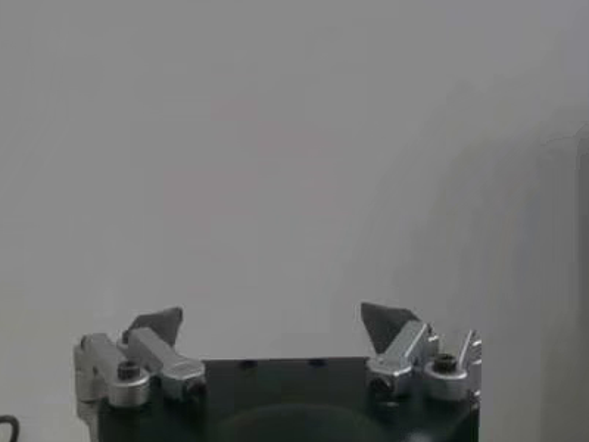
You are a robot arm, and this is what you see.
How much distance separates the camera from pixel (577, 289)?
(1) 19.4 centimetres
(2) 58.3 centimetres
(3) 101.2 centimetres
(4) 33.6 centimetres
2
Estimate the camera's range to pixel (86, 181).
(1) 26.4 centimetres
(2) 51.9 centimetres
2
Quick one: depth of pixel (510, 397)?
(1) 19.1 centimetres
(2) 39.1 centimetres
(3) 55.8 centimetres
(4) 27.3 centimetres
3
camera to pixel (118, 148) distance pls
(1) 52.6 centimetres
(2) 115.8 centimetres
1
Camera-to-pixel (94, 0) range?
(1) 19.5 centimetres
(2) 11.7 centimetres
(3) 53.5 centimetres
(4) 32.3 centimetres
3
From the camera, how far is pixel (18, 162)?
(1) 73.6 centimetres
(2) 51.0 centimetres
2
